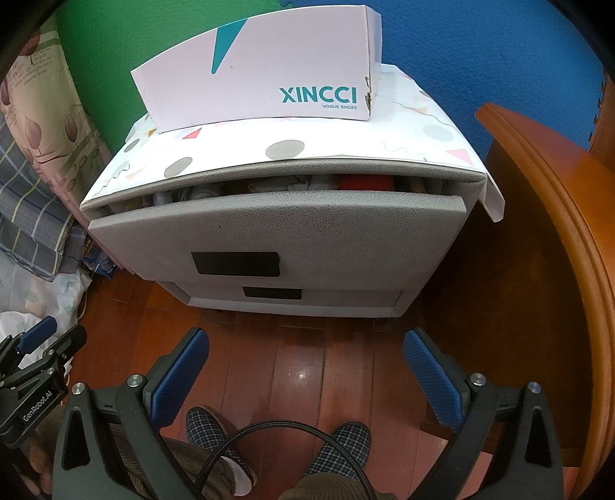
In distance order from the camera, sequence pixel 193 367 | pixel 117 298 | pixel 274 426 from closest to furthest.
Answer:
pixel 193 367, pixel 274 426, pixel 117 298

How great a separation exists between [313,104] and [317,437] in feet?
1.969

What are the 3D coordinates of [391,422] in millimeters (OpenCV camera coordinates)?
(201, 371, 423)

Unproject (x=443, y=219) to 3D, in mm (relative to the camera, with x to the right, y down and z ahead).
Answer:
(114, -35, 166)

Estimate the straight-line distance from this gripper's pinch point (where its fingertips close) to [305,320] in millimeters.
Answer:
461

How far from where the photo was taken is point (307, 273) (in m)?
0.261

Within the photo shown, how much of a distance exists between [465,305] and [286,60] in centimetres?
41.9

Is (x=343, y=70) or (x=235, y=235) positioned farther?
(x=235, y=235)

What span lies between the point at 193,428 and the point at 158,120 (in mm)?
593

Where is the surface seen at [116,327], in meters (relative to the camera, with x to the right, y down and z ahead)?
(-0.667, 0.236, 0.613)

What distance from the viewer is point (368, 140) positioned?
16.6cm

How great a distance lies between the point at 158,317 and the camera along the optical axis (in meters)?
0.621

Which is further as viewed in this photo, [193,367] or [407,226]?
[407,226]

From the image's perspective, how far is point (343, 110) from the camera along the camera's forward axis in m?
0.180

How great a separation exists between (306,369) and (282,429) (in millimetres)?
162

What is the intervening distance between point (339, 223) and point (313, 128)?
3.50 inches

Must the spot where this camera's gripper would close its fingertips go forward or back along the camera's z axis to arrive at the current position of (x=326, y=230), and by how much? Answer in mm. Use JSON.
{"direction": "forward", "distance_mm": 65}

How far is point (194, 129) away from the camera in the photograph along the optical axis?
0.231 metres

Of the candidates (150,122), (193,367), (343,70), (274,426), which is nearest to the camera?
(193,367)

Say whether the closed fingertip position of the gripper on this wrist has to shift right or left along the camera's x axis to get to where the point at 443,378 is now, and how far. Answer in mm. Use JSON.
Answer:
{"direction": "right", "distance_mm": 48}

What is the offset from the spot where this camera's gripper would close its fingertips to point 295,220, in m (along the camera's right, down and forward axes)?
(-0.008, -0.069, 0.057)

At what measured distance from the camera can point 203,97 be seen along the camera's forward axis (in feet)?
0.645

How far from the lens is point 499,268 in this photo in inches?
9.11

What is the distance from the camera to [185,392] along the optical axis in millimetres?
75

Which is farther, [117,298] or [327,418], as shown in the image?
[117,298]

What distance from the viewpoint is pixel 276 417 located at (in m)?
0.459

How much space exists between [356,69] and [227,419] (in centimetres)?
67.6
